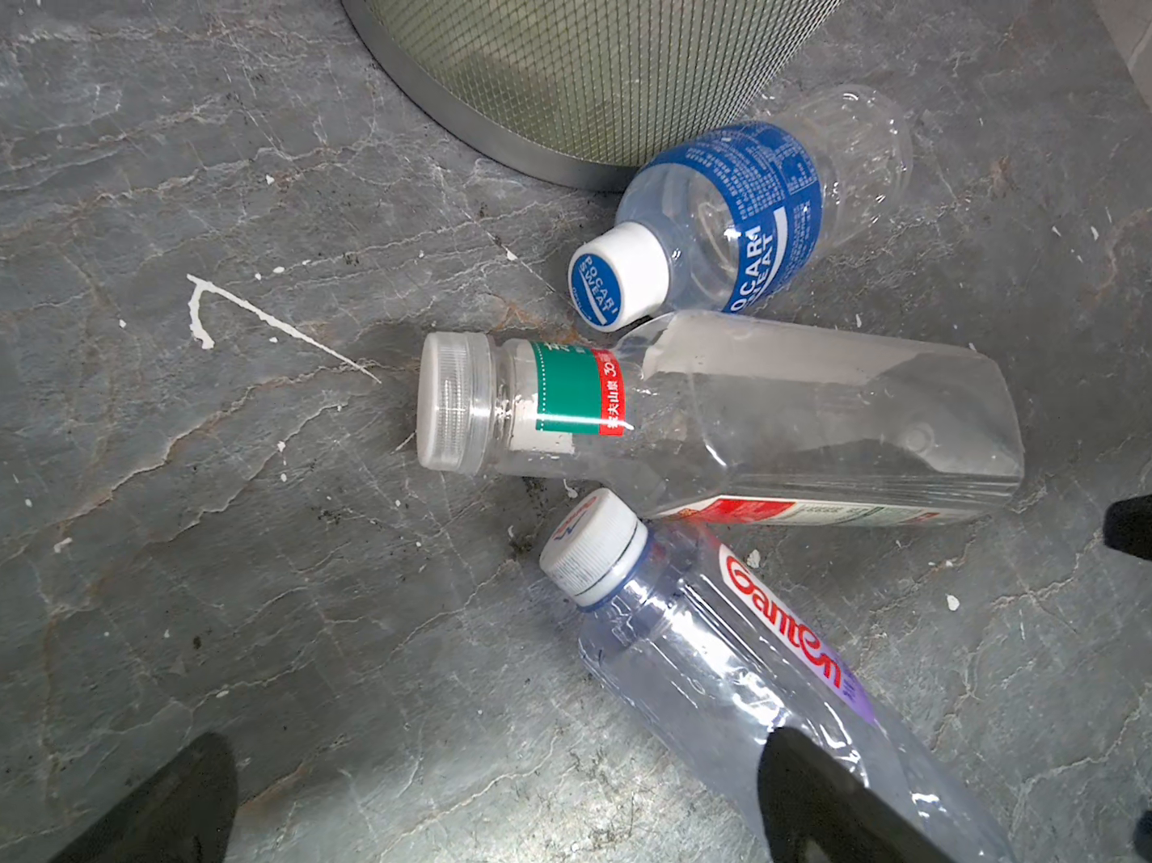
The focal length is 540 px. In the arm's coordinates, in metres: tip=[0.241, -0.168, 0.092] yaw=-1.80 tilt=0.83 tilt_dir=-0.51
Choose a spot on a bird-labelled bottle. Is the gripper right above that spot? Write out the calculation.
Bird-labelled bottle: pixel (730, 418)
Going straight down, the gripper lands at: (419, 720)
Error right in the picture: about 0.081 m
Error up in the picture: about 0.081 m
Picture right, in the arm's axes = (cos(yaw), sin(yaw)) = (cos(-1.80), sin(-1.80)) = (-0.227, -0.974)
Picture up, in the arm's axes = (-sin(yaw), cos(yaw)) = (0.974, -0.227)
Move = error right * picture right + error up * picture up = 0.081 * (-0.227, -0.974) + 0.081 * (0.974, -0.227) = (0.061, -0.097) m
New position = tip + move = (0.241, -0.168) + (0.061, -0.097) = (0.302, -0.265) m
Length of the move = sqrt(0.061^2 + (-0.097)^2) = 0.115 m
Lined up (within 0.02 m)? 0.115 >= 0.02, so no
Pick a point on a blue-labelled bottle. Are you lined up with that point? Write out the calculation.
Blue-labelled bottle: pixel (762, 193)
Going straight down, the gripper lands at: (419, 720)
Error right in the picture: about 0.098 m
Error up in the picture: about 0.156 m
Picture right, in the arm's axes = (cos(yaw), sin(yaw)) = (cos(-1.80), sin(-1.80)) = (-0.227, -0.974)
Picture up, in the arm's axes = (-sin(yaw), cos(yaw)) = (0.974, -0.227)
Move = error right * picture right + error up * picture up = 0.098 * (-0.227, -0.974) + 0.156 * (0.974, -0.227) = (0.130, -0.131) m
New position = tip + move = (0.241, -0.168) + (0.130, -0.131) = (0.371, -0.299) m
Length of the move = sqrt(0.130^2 + (-0.131)^2) = 0.185 m
Lined up (within 0.02 m)? 0.185 >= 0.02, so no
